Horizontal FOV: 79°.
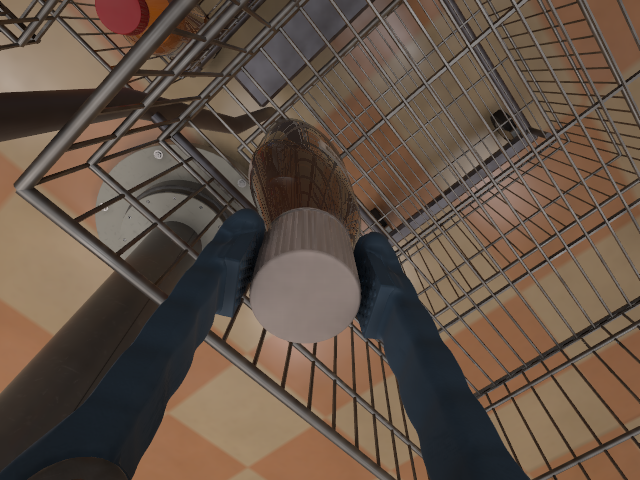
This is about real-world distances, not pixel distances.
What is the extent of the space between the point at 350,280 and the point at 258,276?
0.033 meters

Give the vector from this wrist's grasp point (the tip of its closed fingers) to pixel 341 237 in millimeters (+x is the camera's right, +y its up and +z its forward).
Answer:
(15, 7, -17)

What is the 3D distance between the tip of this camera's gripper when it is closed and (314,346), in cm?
20.4

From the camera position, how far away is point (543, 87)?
1.100 m

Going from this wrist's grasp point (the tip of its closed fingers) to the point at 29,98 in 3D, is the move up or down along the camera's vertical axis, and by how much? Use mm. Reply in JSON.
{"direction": "up", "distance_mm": 86}

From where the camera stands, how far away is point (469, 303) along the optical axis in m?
1.400

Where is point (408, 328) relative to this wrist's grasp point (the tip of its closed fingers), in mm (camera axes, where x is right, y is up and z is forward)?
(35, -22, -51)

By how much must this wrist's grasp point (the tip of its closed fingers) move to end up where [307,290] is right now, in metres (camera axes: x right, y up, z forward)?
(0.002, -0.012, -0.034)

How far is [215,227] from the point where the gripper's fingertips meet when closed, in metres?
0.969

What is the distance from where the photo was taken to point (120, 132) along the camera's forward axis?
257 millimetres

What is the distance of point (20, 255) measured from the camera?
1.272m

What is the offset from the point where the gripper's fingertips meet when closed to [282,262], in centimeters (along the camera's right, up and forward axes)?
(-0.7, -0.2, -3.9)

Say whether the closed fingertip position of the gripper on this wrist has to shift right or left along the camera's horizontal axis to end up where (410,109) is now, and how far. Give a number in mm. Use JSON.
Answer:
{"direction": "right", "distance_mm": 93}

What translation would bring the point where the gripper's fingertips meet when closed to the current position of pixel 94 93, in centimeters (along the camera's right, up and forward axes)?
(-10.6, 8.0, 1.7)

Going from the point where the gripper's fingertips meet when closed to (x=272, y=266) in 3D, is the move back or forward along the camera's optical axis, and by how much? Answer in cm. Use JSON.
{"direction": "back", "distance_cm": 3.9}

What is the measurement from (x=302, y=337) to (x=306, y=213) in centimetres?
5.2

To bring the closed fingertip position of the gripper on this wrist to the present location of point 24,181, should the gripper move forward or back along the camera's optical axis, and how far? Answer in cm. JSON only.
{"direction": "forward", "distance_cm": 3.3}

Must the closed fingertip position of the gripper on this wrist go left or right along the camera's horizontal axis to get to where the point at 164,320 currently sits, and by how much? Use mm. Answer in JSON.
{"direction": "left", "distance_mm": 35}

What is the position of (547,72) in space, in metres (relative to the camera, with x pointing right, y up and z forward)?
(0.637, 0.469, 1.084)

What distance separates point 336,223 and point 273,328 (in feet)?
0.172
